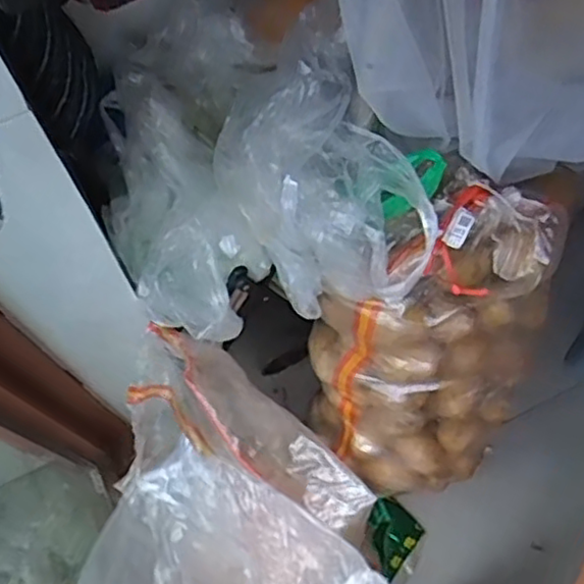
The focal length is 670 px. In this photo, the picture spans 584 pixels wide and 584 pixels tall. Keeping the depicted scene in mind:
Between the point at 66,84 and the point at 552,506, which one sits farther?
the point at 552,506

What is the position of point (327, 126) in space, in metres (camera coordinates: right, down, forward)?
(0.038, -0.175, 0.712)

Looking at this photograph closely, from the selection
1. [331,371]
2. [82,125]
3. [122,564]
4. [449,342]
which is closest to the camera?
[122,564]

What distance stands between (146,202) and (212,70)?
19.0cm

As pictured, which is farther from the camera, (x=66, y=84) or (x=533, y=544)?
(x=533, y=544)

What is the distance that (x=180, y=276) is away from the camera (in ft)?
2.512

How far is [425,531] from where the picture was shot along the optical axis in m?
1.196

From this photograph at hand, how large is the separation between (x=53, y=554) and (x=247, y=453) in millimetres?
497

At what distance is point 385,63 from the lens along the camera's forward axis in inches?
23.89

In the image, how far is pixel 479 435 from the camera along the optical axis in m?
0.973

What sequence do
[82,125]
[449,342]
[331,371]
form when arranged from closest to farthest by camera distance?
[82,125]
[449,342]
[331,371]

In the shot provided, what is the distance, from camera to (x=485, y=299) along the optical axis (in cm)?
77.9

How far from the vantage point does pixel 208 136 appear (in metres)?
0.830

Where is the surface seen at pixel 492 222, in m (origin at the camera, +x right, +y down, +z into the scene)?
(0.232, -0.080, 0.778)

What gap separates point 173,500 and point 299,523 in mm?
108

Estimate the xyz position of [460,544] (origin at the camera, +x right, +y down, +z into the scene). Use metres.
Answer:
(0.297, 0.447, 1.186)

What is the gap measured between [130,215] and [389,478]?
0.542 m

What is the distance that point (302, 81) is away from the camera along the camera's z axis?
0.659 meters

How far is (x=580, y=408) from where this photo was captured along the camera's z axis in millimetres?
1308

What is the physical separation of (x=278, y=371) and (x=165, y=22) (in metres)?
0.672

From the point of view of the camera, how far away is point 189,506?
55.7 centimetres

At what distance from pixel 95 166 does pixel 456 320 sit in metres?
0.482

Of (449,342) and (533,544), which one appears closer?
(449,342)
